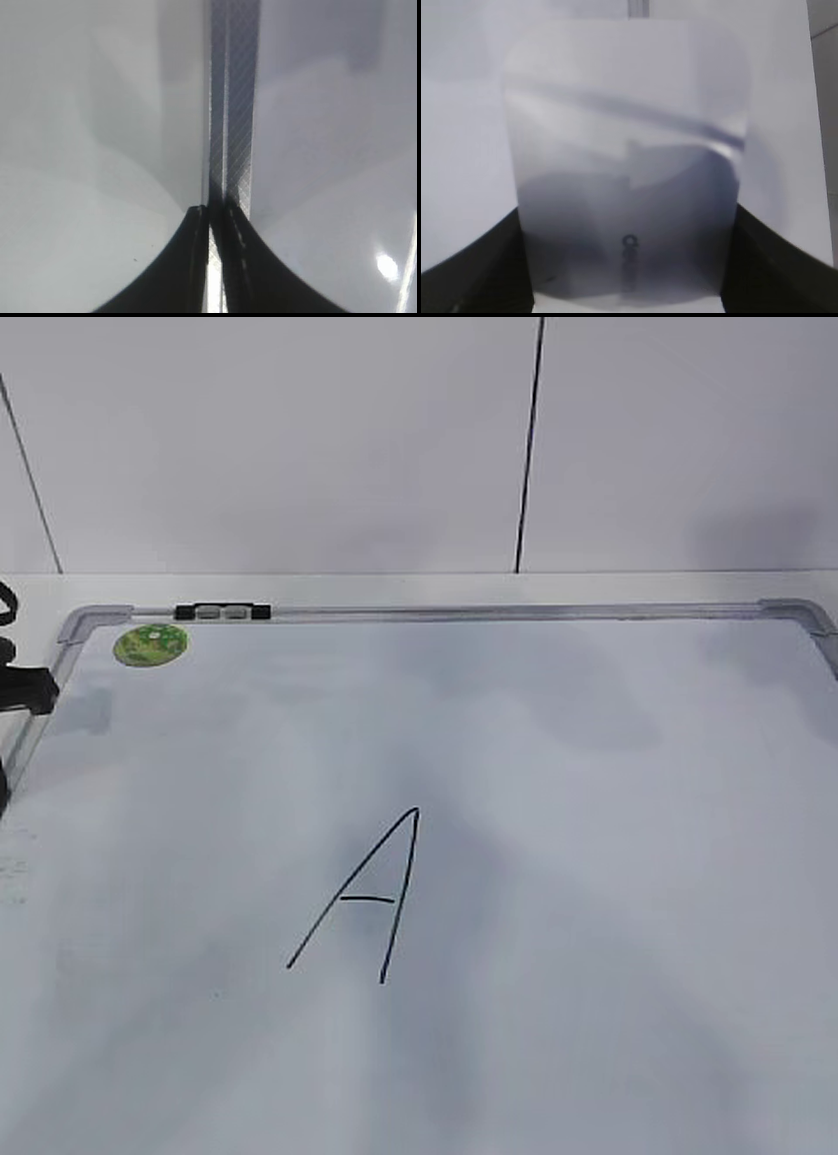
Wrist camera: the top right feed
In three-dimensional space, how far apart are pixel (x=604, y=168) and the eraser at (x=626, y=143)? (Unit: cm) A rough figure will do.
1 centimeter.
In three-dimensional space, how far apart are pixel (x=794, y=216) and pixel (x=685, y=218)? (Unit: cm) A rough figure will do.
37 centimeters.
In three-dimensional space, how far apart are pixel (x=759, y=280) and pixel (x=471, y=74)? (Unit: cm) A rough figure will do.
34 centimeters.
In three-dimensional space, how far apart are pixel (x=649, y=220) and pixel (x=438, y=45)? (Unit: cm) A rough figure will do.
34 centimeters.
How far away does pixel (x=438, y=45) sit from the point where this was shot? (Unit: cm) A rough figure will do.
33 centimeters.
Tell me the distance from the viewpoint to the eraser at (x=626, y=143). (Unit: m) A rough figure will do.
0.09 meters.
